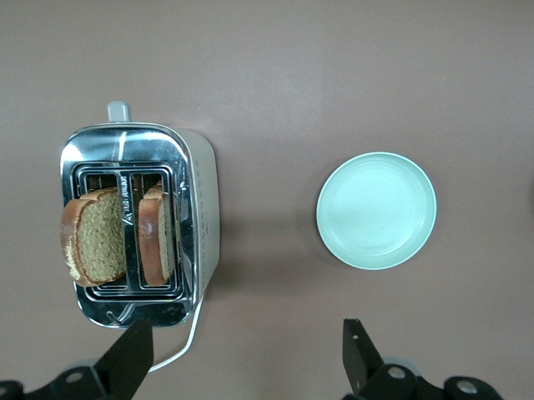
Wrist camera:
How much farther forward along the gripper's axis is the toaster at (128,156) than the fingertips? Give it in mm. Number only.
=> 202
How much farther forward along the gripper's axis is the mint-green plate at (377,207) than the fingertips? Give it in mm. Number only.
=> 389
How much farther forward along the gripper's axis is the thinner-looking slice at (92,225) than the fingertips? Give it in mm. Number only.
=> 187
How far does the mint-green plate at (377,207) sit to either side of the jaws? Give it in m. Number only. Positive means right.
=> 0.193
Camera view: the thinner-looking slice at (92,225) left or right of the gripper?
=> left
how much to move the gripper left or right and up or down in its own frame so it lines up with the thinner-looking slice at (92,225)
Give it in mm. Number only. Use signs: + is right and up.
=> -183, 22
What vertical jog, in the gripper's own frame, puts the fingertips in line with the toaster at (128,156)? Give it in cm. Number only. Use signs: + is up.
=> 9.8
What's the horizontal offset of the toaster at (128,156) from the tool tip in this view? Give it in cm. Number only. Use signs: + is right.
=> -14.6
